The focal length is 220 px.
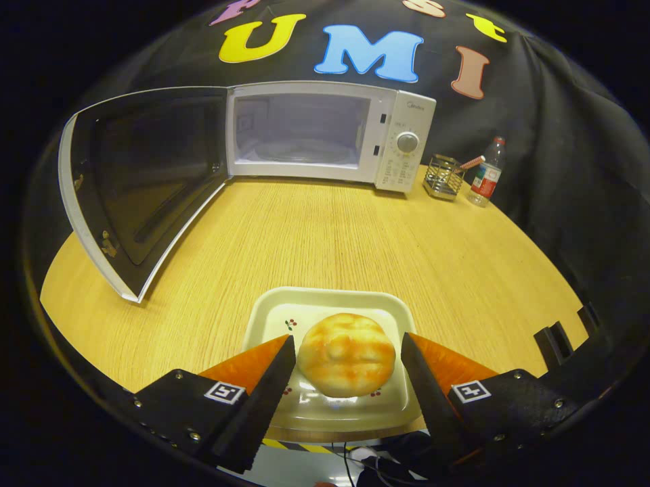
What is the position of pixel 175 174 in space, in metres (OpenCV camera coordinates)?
(-0.227, -0.118, 0.260)

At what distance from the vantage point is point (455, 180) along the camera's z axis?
1.415 feet

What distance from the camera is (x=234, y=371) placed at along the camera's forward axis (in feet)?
0.30

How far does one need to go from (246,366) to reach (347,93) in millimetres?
432

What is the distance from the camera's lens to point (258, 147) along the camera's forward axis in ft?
1.36

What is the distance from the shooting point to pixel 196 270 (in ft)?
0.82

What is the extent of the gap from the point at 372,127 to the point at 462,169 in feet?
0.74

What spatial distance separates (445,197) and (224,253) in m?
0.47

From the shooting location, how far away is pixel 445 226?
0.36 meters

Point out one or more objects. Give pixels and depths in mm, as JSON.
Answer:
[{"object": "table", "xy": [352, 230], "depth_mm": 337}, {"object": "microwave", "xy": [331, 132], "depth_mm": 391}, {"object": "bun", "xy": [347, 362], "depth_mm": 126}]

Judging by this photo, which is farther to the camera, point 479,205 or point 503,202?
point 503,202

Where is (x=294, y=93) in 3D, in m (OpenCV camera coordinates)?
(-0.065, -0.304, 0.303)

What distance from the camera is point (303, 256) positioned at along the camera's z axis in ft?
0.93

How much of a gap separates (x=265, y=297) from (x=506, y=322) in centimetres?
29.5

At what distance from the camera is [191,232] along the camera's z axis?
31.4cm

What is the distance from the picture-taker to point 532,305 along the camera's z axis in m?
0.21

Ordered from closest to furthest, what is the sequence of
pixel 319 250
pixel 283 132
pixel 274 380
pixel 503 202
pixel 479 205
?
1. pixel 274 380
2. pixel 319 250
3. pixel 283 132
4. pixel 479 205
5. pixel 503 202

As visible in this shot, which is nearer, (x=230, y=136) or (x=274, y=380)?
(x=274, y=380)
